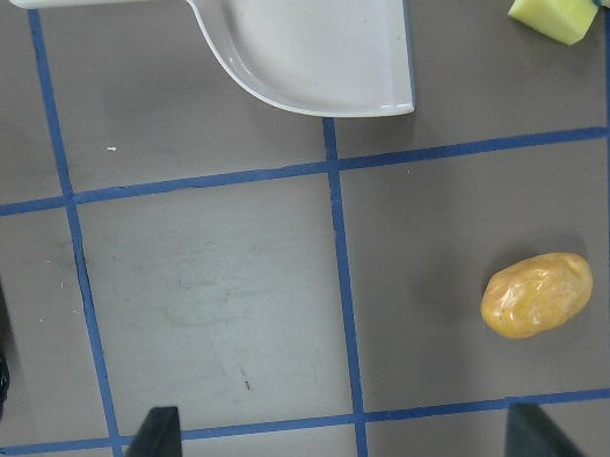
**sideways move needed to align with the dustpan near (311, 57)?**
left by 1.3 centimeters

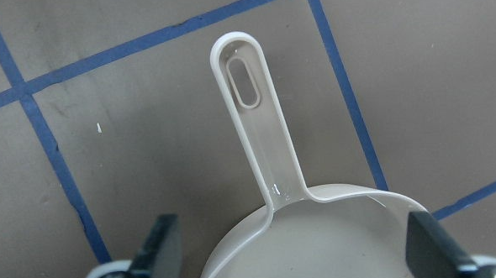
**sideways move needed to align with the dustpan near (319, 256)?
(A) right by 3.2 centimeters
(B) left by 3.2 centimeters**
(A)

